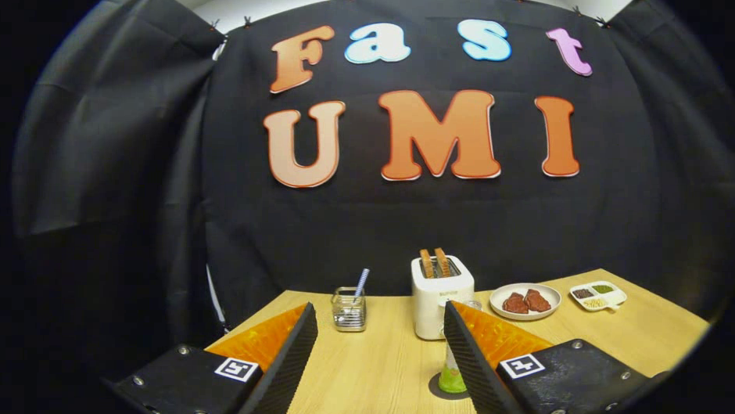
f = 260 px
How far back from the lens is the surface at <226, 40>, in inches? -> 35.3 inches
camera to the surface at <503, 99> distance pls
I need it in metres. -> 0.664 metres
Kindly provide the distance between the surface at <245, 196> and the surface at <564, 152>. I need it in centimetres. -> 110.7 centimetres
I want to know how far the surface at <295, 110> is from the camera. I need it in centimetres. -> 79.3 centimetres
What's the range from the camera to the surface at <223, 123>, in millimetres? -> 849 millimetres
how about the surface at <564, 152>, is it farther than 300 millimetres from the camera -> yes
